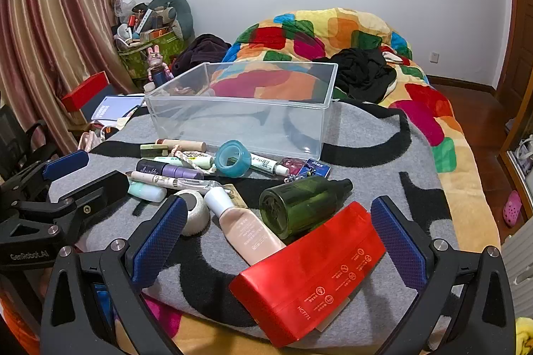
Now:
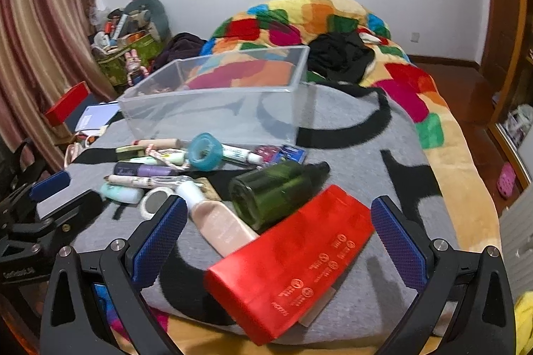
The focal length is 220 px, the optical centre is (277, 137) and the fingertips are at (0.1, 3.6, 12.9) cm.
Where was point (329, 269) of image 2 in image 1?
[348, 279]
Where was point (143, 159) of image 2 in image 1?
[168, 159]
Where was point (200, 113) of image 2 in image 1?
[226, 119]
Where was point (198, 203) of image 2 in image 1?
[227, 209]
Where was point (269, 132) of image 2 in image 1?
[295, 145]
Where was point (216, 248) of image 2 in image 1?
[241, 253]
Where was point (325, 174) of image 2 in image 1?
[348, 191]
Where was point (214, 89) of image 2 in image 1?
[245, 98]
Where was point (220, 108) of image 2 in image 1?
[246, 116]
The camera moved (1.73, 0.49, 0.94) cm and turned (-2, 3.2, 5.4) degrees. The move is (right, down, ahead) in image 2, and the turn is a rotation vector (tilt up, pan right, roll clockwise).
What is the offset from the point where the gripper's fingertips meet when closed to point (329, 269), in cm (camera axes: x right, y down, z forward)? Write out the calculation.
Same point in image 1: (348, 279)
Lens distortion: too large to triangulate
Depth by eye ≈ 11.4 cm
Right of the camera ≈ 3.2 cm
Down from the camera ≈ 8.1 cm
Offset = (right, down, depth) - fingertips = (3.2, 8.1, 11.4) - (0.1, 3.6, 12.9) = (3.1, 4.5, -1.5) cm
Would closing now pinch that exact spot? no
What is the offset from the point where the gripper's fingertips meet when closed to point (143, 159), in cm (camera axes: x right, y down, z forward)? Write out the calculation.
Same point in image 1: (168, 159)
Lens distortion: too large to triangulate
Depth by eye ≈ 23.2 cm
Right of the camera ≈ -16.3 cm
Down from the camera ≈ 2.8 cm
Offset = (right, down, depth) - fingertips = (-16.3, 2.8, 23.2) - (0.1, 3.6, 12.9) = (-16.4, -0.8, 10.3) cm
Would closing now pinch that exact spot? no
